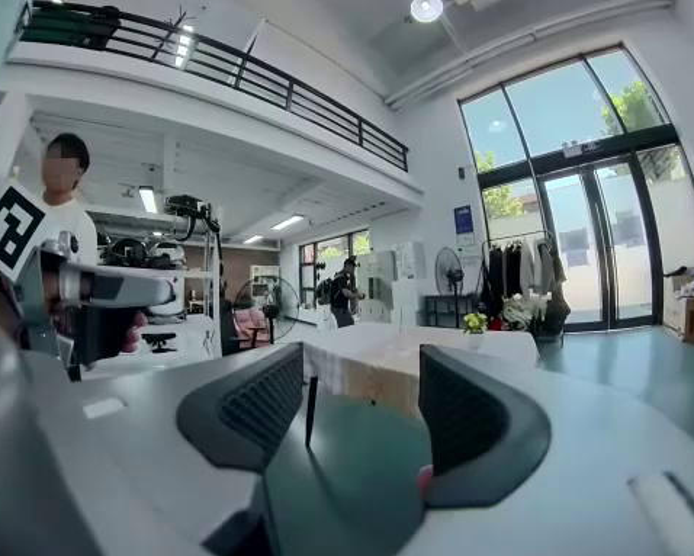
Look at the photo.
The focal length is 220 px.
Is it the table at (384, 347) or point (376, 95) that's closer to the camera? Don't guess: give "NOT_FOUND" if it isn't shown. The table at (384, 347).
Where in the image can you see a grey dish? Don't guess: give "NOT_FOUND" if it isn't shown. NOT_FOUND
